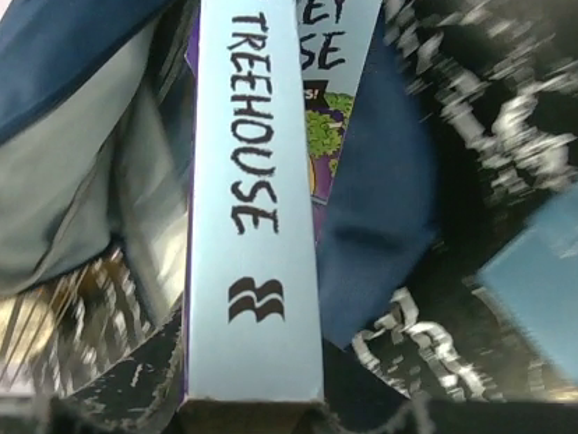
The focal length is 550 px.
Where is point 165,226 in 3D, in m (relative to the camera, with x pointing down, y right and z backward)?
(0.009, -0.112, -0.487)

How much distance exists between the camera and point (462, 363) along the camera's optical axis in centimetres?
34.8

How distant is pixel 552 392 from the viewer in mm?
311

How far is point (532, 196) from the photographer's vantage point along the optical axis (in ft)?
1.058

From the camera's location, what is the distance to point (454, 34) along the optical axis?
0.363m

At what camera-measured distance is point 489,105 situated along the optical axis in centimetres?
34.4

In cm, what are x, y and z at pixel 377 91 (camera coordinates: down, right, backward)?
(-7.0, 4.9, -31.2)

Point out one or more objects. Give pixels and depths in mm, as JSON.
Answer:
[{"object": "open bag", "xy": [34, 105], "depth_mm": 263}]

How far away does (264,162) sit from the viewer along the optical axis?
0.084 m

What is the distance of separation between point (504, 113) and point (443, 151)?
0.044 meters

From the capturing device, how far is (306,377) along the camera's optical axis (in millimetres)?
72

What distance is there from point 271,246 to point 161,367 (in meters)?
0.030

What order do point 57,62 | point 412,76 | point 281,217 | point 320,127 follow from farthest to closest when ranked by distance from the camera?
point 412,76 > point 57,62 > point 320,127 > point 281,217

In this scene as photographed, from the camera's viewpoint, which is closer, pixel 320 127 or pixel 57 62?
pixel 320 127

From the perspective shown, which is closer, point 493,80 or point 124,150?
point 493,80

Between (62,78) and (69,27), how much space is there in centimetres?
2.8

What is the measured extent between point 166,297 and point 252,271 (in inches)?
16.69

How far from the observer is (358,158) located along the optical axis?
312mm
